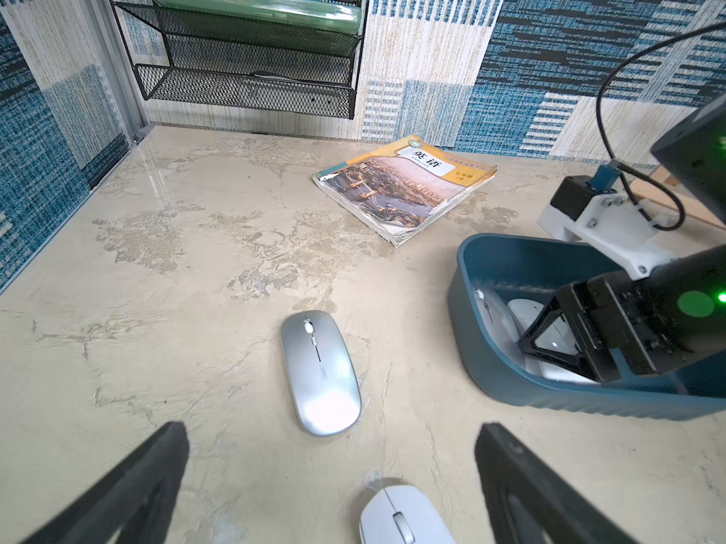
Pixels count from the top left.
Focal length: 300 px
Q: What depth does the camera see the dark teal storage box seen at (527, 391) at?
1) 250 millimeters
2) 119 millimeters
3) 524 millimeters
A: 1)
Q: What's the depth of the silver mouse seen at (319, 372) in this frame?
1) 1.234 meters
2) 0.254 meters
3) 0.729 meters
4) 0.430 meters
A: 2)
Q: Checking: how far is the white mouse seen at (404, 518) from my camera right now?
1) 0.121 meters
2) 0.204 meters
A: 2)
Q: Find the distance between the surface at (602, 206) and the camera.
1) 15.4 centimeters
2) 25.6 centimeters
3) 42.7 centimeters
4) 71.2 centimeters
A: 2)
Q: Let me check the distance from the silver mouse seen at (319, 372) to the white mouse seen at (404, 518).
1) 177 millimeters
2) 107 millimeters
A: 2)
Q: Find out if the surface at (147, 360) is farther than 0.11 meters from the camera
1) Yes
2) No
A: 1)
